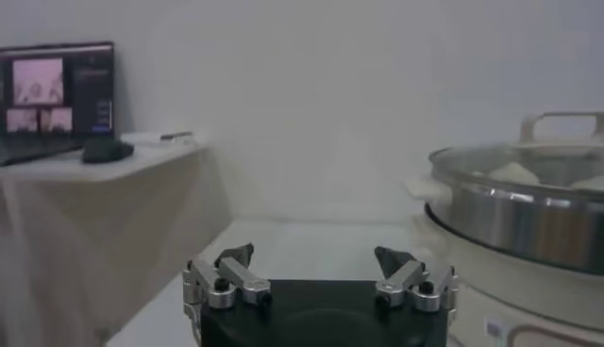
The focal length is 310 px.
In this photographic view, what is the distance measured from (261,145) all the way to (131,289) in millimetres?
634

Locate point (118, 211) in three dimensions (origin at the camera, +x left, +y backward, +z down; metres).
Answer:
(0.540, -0.899, 0.107)

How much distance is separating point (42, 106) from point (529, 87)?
46.48 inches

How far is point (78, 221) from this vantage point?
0.93 metres

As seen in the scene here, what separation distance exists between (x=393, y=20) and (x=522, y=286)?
22.38 inches

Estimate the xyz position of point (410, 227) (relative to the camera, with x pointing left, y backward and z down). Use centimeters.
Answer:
(-14.7, -42.6, 7.3)

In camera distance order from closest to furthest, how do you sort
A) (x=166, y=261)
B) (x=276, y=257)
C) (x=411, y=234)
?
(x=411, y=234) → (x=276, y=257) → (x=166, y=261)

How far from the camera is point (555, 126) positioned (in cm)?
62.9

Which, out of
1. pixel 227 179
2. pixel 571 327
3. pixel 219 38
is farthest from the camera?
pixel 227 179

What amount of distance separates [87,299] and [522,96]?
1.34 metres

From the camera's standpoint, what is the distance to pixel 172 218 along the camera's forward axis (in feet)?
2.85

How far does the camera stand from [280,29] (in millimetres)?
707

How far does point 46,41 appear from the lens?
2.691 ft

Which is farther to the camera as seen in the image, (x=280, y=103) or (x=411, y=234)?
(x=280, y=103)

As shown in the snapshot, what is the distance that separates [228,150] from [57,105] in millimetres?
483

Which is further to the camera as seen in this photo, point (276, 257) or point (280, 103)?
point (280, 103)

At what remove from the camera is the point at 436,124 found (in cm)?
69.0

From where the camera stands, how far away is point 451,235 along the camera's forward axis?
0.36 metres

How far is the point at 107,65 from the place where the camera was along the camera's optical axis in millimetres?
785

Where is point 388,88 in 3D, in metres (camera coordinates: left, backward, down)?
(-0.190, -0.692, -0.193)

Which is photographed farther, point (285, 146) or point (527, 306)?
point (285, 146)

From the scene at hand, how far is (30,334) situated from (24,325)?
38 mm

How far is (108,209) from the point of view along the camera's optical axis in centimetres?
90.5
